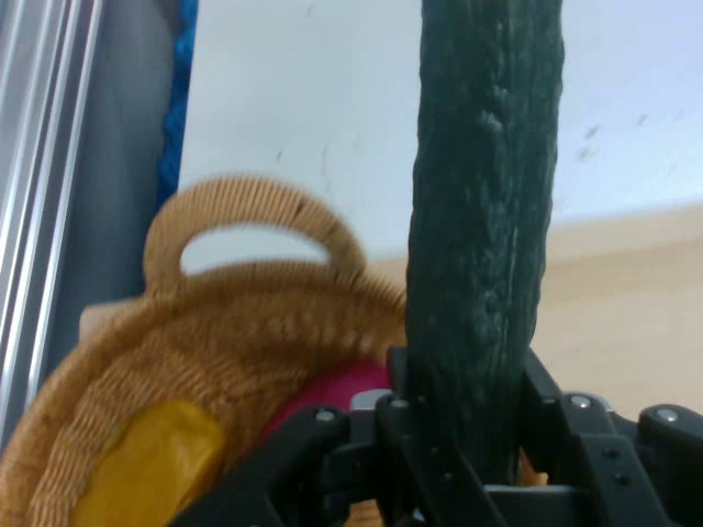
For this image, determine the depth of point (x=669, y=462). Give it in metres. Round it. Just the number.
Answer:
0.13
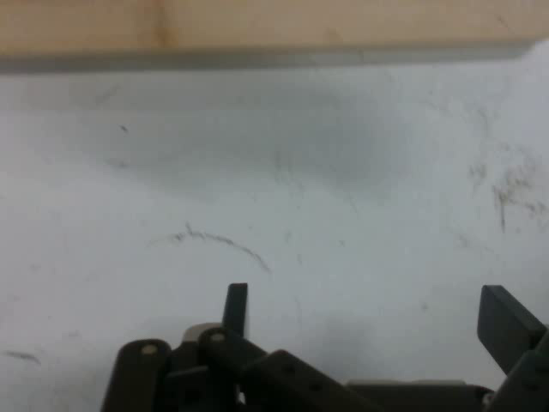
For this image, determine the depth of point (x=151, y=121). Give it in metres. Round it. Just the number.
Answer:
0.25
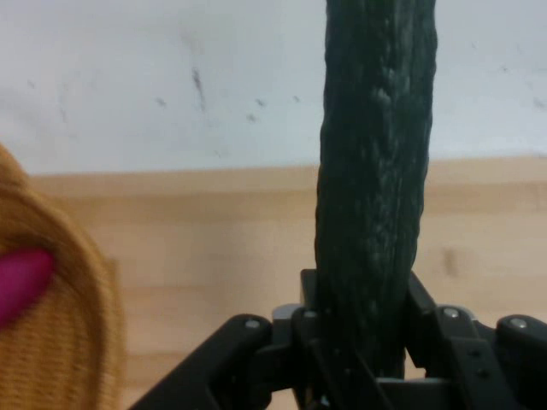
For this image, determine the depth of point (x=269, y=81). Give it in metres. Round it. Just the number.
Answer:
0.42
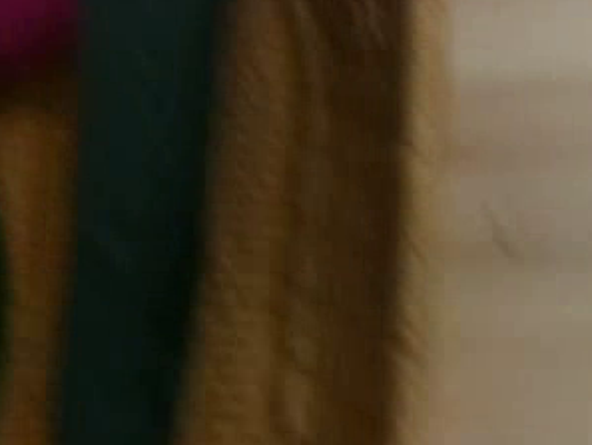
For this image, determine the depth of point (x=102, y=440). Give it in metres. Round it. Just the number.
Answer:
0.33
